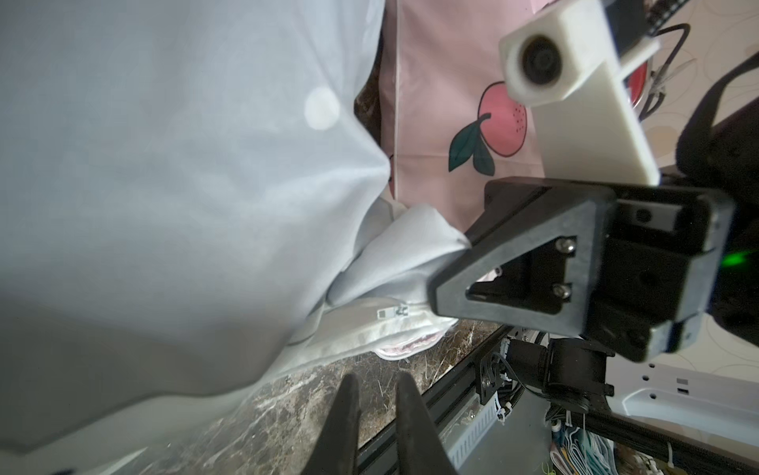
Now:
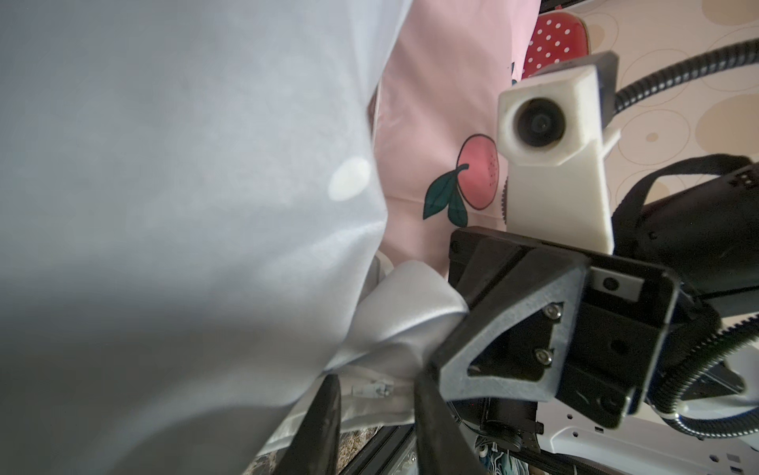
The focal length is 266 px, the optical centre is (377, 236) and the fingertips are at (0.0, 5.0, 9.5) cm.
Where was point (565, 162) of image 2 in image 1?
[572, 93]
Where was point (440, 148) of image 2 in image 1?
[460, 101]
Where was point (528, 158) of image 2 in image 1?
[537, 97]
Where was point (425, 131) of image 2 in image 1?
[443, 88]
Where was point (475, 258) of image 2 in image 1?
[494, 204]
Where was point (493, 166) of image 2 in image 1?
[519, 112]
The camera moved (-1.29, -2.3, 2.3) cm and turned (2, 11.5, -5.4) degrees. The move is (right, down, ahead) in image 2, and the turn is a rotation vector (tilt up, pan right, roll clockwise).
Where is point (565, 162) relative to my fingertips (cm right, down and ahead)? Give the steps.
Match in image 1: (572, 93)
Lens distortion: small
With the camera's turn undone = (572, 93) rotated by (-2, -11.5, 5.4) degrees = (507, 134)
Shift in x = 507 - 565 = -58 px
Pixels from centre = 507 - 377 = 130 px
Depth = (focal length * move right - pixels from centre * move ahead) / shift = (266 * (-1.29) - 130 * 2.3) / (-58) = (-343.14 - 299) / (-58) = -642.14 / (-58) = 11.1 cm
Right of the camera ~ 7.9 cm
Down from the camera ~ -2.9 cm
Offset = (right, down, depth) - fingertips = (7.9, -2.9, 11.1) - (0.0, 5.0, 9.5) = (7.9, -7.9, 1.6) cm
If I closed now, would that point be between the fingertips? no
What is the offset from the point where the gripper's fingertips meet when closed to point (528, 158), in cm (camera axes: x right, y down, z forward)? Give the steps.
Match in image 1: (537, 97)
Lens distortion: small
With the camera's turn undone = (537, 97) rotated by (-2, -11.5, 5.4) degrees = (480, 132)
Shift in x = 480 - 528 = -48 px
Pixels from centre = 480 - 377 = 103 px
Depth = (focal length * move right - pixels from centre * move ahead) / shift = (266 * (-1.29) - 103 * 2.3) / (-48) = (-343.14 - 236.9) / (-48) = -580.04 / (-48) = 12.1 cm
Right of the camera ~ 6.9 cm
Down from the camera ~ -3.3 cm
Offset = (right, down, depth) - fingertips = (6.9, -3.3, 12.1) - (0.0, 5.0, 9.5) = (6.9, -8.3, 2.6) cm
If I closed now, would that point be between the fingertips? no
